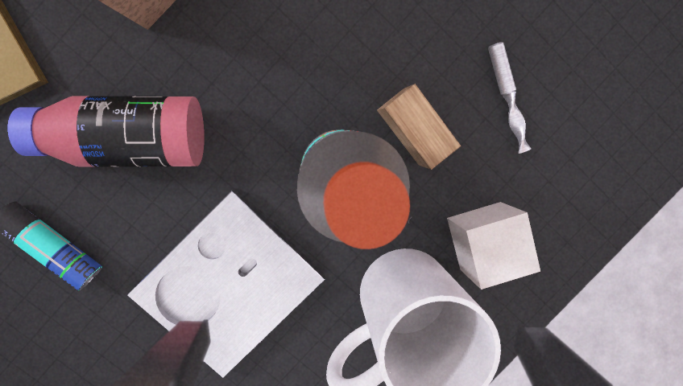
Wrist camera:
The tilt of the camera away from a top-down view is 9°.
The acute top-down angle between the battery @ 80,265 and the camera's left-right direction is 41°.
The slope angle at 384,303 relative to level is 90°.
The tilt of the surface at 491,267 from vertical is 90°.
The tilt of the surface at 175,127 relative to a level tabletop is 7°.
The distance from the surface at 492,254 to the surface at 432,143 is 8.3 cm.
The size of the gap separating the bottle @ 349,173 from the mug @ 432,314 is 4.7 cm.
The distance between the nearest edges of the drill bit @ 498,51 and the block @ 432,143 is 4.7 cm.
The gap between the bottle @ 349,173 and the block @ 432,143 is 1.9 cm.
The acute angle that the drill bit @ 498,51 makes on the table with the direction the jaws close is 70°.
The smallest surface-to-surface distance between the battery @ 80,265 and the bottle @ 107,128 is 3.7 cm.
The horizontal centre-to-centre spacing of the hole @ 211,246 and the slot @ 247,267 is 2.8 cm.
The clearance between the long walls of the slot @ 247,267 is 0.7 cm.
